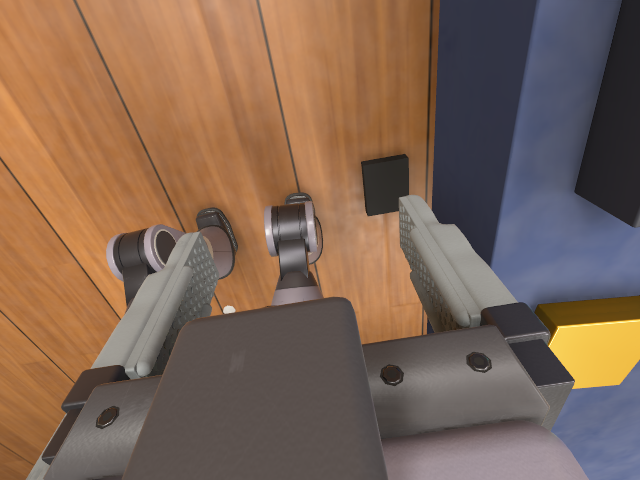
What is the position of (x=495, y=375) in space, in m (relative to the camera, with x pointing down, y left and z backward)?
(0.026, -0.034, -0.062)

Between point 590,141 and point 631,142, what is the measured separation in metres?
0.03

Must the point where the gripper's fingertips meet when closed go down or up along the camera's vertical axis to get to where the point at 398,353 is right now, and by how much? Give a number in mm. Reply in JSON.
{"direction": "down", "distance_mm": 26}

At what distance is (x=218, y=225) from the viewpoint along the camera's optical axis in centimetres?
102.5

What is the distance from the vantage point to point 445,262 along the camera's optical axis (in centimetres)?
10.6

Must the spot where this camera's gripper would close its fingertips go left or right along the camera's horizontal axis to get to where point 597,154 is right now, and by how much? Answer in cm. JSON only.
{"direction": "right", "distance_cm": 18.2}

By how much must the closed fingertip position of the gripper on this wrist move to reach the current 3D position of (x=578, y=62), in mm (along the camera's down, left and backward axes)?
(-100, -155, -22)

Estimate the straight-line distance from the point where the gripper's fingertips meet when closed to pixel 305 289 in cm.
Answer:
45.2

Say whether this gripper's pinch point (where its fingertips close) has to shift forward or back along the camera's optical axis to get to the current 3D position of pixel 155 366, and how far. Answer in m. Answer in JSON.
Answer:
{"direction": "back", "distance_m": 0.058}

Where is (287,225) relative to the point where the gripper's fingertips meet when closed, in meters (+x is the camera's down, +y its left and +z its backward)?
(-0.028, 0.056, -0.465)

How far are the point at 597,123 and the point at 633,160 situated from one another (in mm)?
33

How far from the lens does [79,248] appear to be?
1114 mm

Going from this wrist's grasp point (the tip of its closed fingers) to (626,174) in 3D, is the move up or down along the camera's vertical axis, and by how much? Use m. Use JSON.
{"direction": "up", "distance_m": 0.037}

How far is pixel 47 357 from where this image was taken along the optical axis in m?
1.42

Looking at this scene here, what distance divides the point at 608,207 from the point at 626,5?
0.358 feet

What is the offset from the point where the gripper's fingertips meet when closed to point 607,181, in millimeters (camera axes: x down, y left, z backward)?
(-35, -186, -38)

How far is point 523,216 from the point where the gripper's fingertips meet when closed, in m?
0.18

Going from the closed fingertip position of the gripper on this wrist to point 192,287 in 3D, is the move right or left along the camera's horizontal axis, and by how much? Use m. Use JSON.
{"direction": "left", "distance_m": 0.045}

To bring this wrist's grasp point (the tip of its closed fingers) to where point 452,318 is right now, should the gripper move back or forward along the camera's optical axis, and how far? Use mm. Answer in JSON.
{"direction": "back", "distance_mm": 57}

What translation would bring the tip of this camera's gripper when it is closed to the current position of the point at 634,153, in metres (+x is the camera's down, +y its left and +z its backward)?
(-0.047, -0.182, -0.017)
